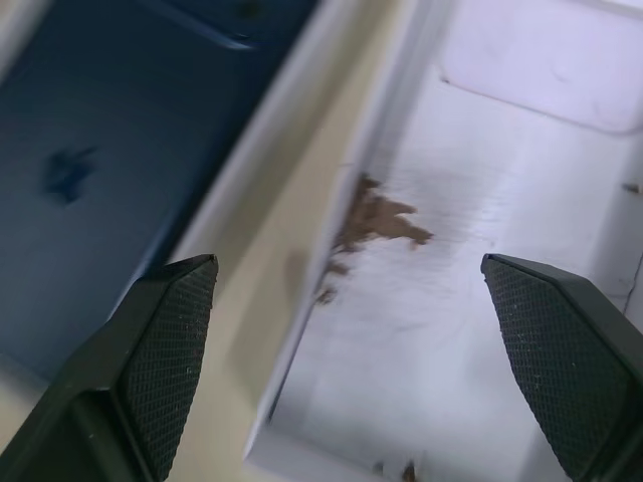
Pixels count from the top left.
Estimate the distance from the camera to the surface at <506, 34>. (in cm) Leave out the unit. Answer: 15.2
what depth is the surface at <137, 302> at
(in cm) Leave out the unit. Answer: 7.0
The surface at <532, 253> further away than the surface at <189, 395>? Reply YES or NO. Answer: YES
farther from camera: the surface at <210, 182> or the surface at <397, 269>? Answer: surface at <397, 269>
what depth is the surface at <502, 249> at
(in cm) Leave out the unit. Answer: 14.2
